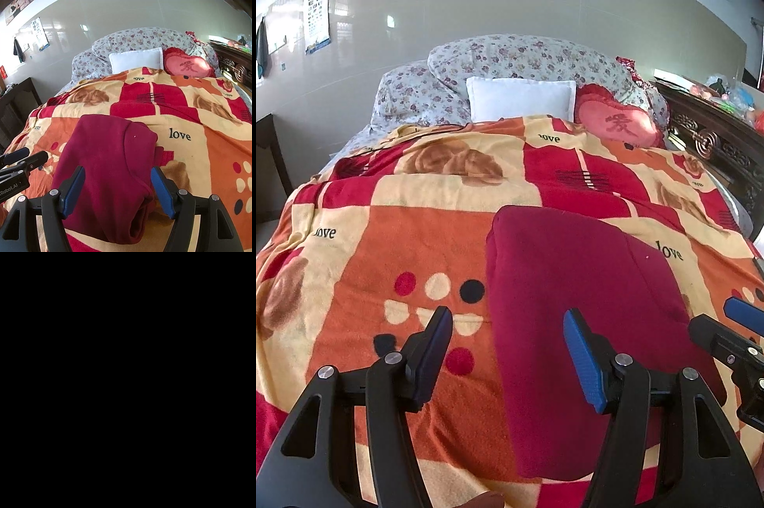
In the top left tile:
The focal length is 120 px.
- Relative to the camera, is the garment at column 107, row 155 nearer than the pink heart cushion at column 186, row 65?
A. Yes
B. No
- A
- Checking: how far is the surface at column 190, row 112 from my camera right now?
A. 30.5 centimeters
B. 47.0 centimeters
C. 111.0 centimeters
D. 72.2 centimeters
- A
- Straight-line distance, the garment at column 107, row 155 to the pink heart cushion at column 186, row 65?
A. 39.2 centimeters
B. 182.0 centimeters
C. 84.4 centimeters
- C
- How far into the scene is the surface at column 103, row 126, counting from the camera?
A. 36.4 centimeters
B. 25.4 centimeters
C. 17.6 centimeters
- B
